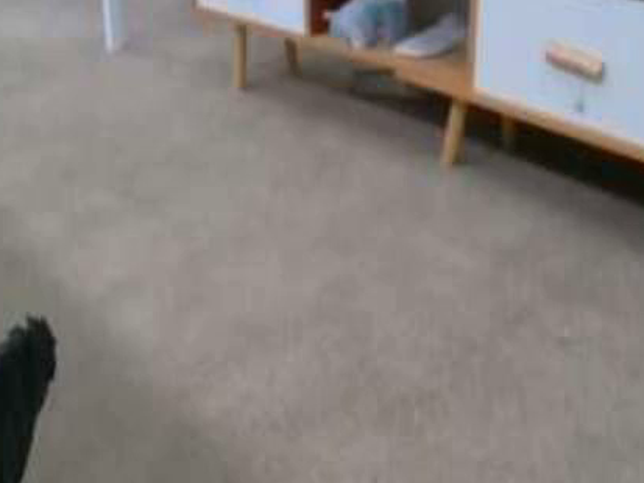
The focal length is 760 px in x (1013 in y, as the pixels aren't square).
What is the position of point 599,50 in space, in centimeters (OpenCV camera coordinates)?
(50.2, -25.7, 142.8)

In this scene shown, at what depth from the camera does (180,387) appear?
1168 mm

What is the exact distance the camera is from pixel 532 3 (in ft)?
5.02

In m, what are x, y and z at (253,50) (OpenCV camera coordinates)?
(-0.233, -0.474, 2.603)

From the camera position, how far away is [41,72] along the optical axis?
2526 mm

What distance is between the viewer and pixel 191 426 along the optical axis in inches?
43.00

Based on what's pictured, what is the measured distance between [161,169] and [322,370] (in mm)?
807

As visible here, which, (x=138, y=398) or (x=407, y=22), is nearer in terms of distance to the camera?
(x=138, y=398)

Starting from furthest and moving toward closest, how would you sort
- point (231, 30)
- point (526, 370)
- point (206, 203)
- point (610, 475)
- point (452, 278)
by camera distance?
point (231, 30) > point (206, 203) > point (452, 278) > point (526, 370) > point (610, 475)

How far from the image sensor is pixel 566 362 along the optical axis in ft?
3.89

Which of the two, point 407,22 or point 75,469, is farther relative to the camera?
point 407,22

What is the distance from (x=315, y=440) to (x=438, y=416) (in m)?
0.18

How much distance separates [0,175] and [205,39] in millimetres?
1044

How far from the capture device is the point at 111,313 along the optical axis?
1.34 m

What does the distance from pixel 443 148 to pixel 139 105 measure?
35.82 inches

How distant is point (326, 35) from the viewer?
6.452 feet

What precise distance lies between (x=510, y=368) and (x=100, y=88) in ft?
5.26

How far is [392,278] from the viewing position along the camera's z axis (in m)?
1.41

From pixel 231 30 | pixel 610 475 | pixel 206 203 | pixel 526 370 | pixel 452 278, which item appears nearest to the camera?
pixel 610 475

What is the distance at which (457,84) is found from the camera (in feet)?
5.52

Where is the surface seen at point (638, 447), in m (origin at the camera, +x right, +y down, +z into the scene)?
(0.430, 0.212, 1.029)

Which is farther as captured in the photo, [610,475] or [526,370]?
[526,370]

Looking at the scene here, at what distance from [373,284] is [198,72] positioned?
125.8 cm
